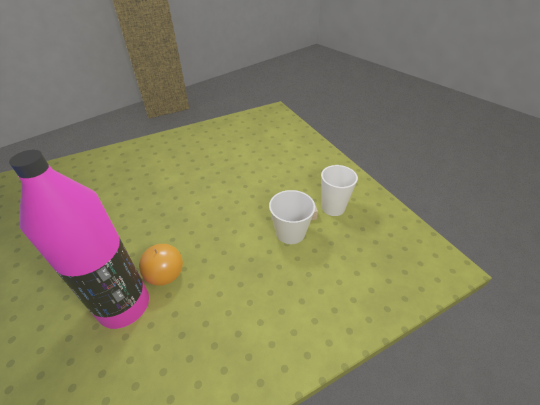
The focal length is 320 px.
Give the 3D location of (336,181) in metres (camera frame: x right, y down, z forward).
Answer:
(0.147, -0.047, 0.697)

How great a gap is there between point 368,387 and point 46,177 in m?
1.332

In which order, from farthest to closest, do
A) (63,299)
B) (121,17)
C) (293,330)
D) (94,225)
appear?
(121,17) > (63,299) > (293,330) > (94,225)

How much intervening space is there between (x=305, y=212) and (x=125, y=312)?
14.50 inches

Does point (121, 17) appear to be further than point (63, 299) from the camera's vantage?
Yes

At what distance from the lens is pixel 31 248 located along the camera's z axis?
25.02 inches

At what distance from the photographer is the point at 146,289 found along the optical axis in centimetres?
54.6

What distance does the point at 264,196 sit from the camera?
0.742 m

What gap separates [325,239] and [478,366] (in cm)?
114.8

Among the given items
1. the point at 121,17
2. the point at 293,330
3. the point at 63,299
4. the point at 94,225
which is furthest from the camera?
the point at 121,17

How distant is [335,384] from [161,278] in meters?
1.027

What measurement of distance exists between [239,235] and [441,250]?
0.406 metres

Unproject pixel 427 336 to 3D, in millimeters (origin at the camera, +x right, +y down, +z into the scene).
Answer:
(691, 588, 1383)

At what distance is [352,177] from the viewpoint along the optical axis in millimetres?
664

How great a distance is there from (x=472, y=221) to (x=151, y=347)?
196.0cm

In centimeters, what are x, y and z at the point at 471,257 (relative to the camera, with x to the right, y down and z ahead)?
(107.5, 29.4, 168.4)

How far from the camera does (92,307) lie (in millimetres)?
468

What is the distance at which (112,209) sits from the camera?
28.12 inches

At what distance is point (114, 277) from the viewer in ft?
1.462

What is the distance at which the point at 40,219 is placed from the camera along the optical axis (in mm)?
349

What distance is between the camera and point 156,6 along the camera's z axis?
2.276 metres

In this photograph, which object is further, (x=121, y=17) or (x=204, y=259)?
(x=121, y=17)
